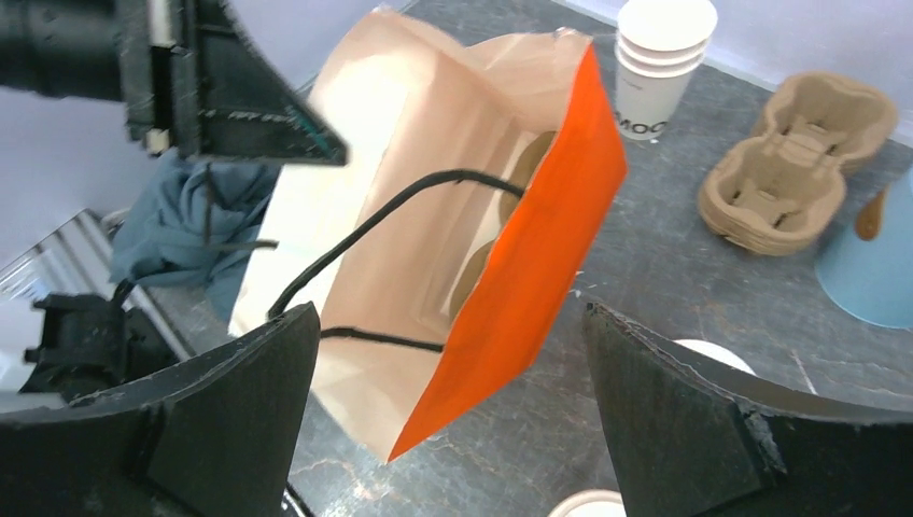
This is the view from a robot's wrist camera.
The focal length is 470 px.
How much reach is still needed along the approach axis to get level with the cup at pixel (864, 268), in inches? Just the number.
6.5
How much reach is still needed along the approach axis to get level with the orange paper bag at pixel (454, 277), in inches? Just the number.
7.8
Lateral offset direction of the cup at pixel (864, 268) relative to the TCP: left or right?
right
